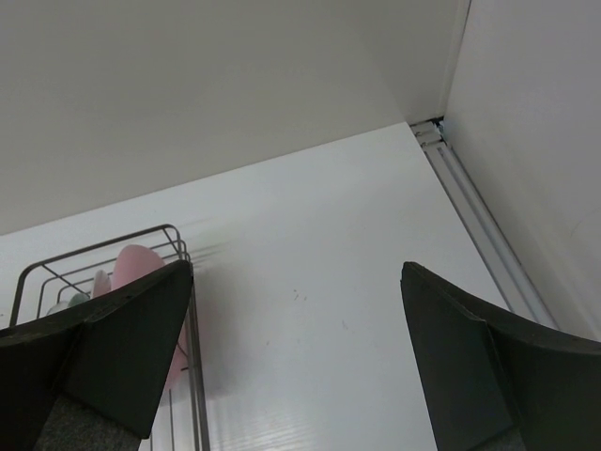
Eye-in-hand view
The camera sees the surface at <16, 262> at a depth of 699 mm.
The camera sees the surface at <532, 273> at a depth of 561 mm.
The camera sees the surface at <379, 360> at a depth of 516 mm.
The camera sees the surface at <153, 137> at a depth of 627 mm.
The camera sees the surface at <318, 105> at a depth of 653 mm.
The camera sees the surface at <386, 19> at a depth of 545 mm.
